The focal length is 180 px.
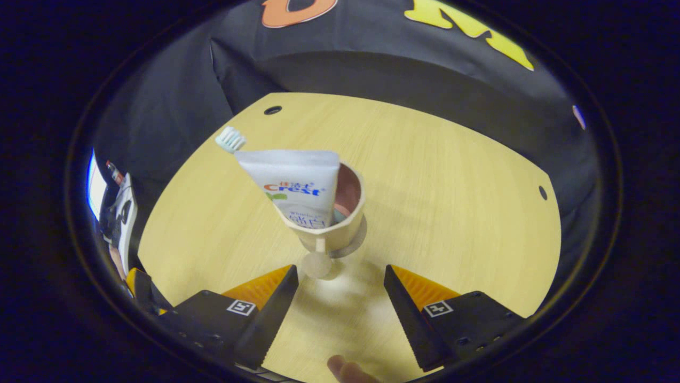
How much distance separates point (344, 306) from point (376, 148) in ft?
0.93

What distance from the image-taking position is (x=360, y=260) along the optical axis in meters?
0.19

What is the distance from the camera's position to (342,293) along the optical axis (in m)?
0.17

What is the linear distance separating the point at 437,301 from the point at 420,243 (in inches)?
5.35

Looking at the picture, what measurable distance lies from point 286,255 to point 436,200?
0.23m

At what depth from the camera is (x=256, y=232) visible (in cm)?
21.5

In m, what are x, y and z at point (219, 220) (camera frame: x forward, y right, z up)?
(0.225, -0.199, -0.052)

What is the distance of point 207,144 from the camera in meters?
0.35

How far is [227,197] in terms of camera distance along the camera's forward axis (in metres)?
0.25

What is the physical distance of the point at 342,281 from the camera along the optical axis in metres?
0.18

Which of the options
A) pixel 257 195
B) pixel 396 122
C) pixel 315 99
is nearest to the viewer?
pixel 257 195

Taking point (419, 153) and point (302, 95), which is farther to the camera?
point (302, 95)

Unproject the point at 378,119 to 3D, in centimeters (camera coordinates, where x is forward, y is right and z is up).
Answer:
(34.7, 8.6, 18.5)

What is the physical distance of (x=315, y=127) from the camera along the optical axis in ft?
1.10

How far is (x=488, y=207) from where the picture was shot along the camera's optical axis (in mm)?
214

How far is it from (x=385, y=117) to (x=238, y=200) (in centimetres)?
35.7

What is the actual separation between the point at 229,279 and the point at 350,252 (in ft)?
0.60

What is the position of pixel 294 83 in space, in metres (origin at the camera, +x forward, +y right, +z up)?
(0.379, -0.129, 0.347)

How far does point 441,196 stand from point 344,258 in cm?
17.9

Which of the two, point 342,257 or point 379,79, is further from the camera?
point 379,79

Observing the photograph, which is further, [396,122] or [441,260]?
[396,122]

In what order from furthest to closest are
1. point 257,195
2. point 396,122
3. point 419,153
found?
point 396,122 → point 419,153 → point 257,195

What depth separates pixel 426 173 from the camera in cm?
25.9
